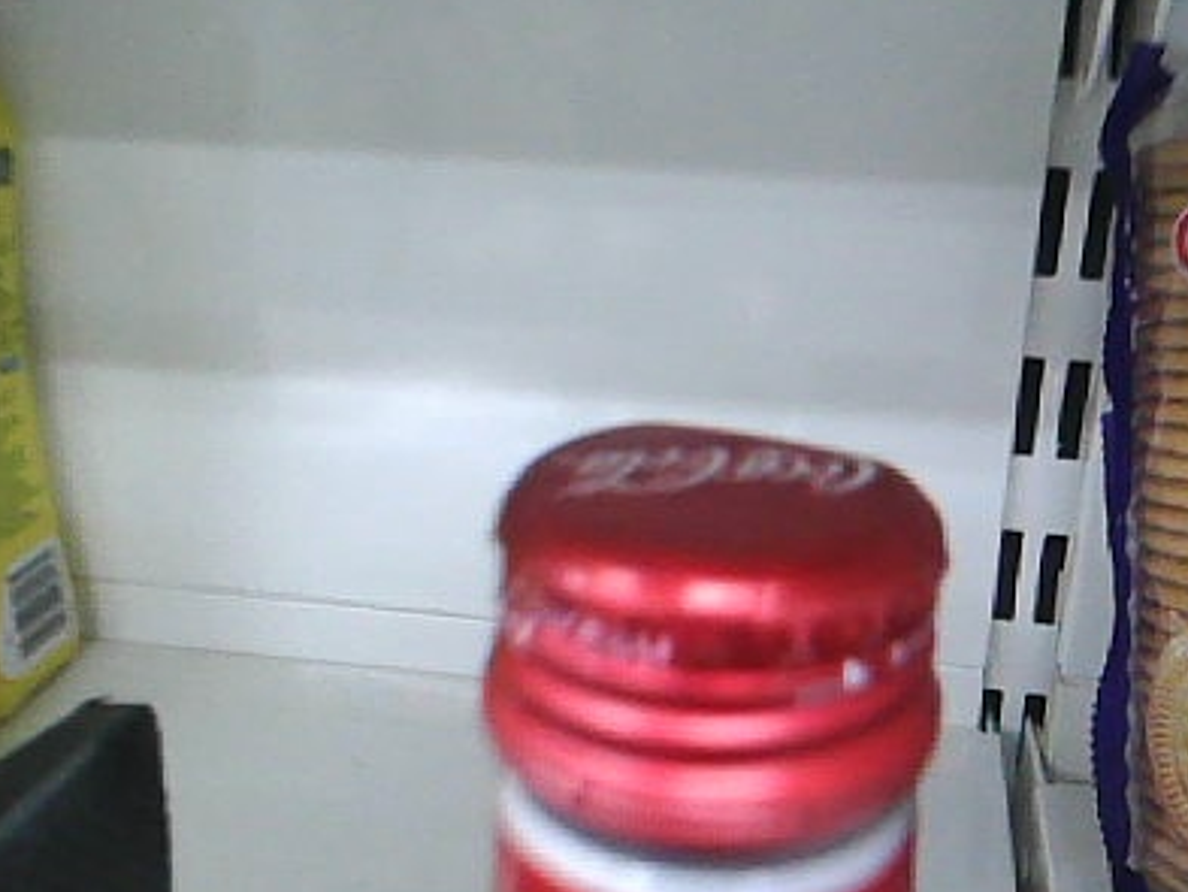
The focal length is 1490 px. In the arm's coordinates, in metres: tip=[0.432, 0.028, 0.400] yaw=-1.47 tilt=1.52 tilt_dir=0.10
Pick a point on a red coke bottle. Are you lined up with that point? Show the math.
Red coke bottle: at (708, 684)
Where the gripper would land if lowered vertically: (709, 808)
Error right in the image: about -0.001 m
Error up in the image: about -0.028 m (measured in the arm's xy plane; from this camera angle, the point appears above the landing spot)
Image right, in the arm's axes = (cos(yaw), sin(yaw)) = (cos(-1.47), sin(-1.47)) = (0.101, -0.995)
Image up, in the arm's axes = (-sin(yaw), cos(yaw)) = (0.995, 0.101)
Move = error right * image right + error up * image up = -0.001 * (0.101, -0.995) + (-0.028) * (0.995, 0.101) = (-0.028, -0.002) m
Target = tip + move = (0.432, 0.028) + (-0.028, -0.002) = (0.404, 0.026) m
Distance to move = sqrt((-0.028)^2 + (-0.002)^2) = 0.028 m
Lined up (within 0.02 m)? 0.028 >= 0.02, so no
